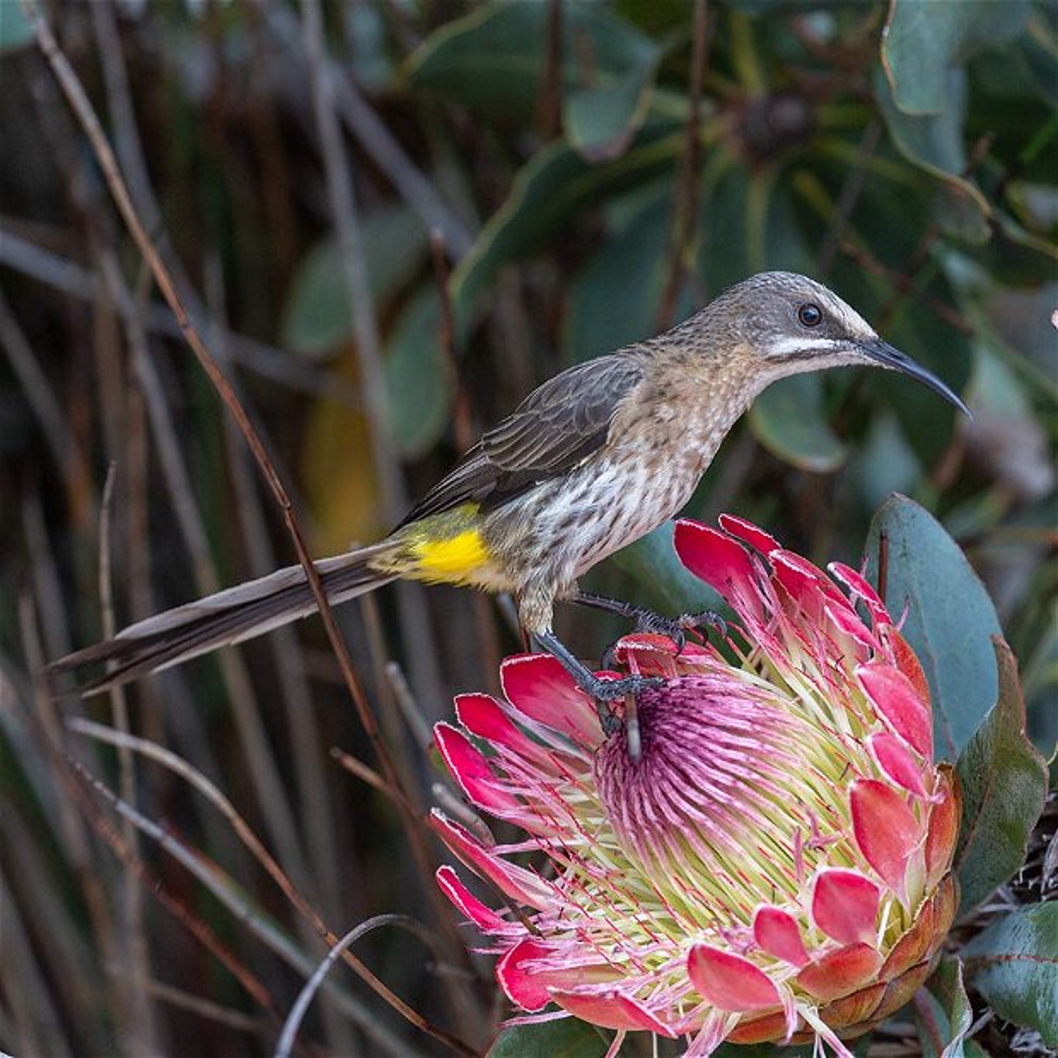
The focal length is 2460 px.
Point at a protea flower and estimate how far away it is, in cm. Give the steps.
Location: (720, 819)
Edges: (490, 947), (925, 702)
Apparent span = √((925 − 490)² + (947 − 702)²) = 499 px
Actual span ≈ 12.0 cm
Depth = focal length × actual span / apparent span = 2460 × 12.0 / 499 = 59.2 cm
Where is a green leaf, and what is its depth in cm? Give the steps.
Location: (997, 790)
Edges: (976, 903), (1007, 647)
Apparent span = √((1007 − 976)² + (903 − 647)²) = 258 px
Actual span ≈ 6.0 cm
Depth = focal length × actual span / apparent span = 2460 × 6.0 / 258 = 57.2 cm
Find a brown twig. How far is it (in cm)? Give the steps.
Location: (251, 847)
Edges: (74, 720), (470, 1052)
Apparent span = √((470 − 74)² + (1052 − 720)²) = 517 px
Actual span ≈ 13.3 cm
Depth = focal length × actual span / apparent span = 2460 × 13.3 / 517 = 63.3 cm
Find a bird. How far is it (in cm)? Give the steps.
Location: (553, 483)
Edges: (82, 688), (867, 326)
Apparent span = √((867 − 82)² + (688 − 326)²) = 864 px
Actual span ≈ 23.3 cm
Depth = focal length × actual span / apparent span = 2460 × 23.3 / 864 = 66.3 cm
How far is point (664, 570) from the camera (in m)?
0.64
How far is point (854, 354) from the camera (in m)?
0.63
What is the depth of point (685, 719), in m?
0.59
